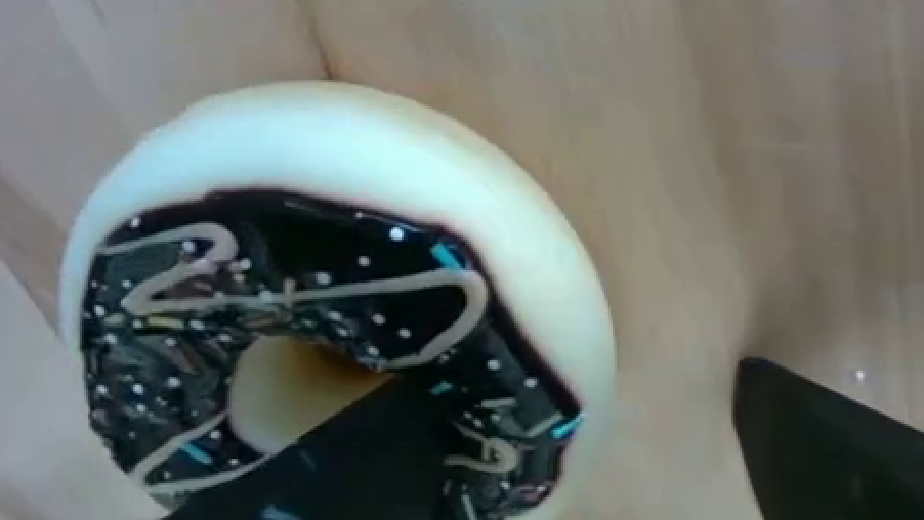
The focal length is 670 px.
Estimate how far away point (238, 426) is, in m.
0.10
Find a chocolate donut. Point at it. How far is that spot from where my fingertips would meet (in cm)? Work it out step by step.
Where the fingertips would meet: at (607, 395), depth ≈ 10.9 cm
Chocolate donut: at (322, 248), depth ≈ 7.9 cm
Forward = object depth − fingertip depth = 7.9 − 10.9 = -3.0 cm
Right of the fingertips ≈ -3.7 cm
Down from the fingertips ≈ -2.2 cm
Distance = √(forward² + right² + down²) = √((-3.0)² + (-3.7)² + (-2.2)²) = 5.2 cm
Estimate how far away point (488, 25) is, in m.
0.08
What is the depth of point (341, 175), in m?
0.08
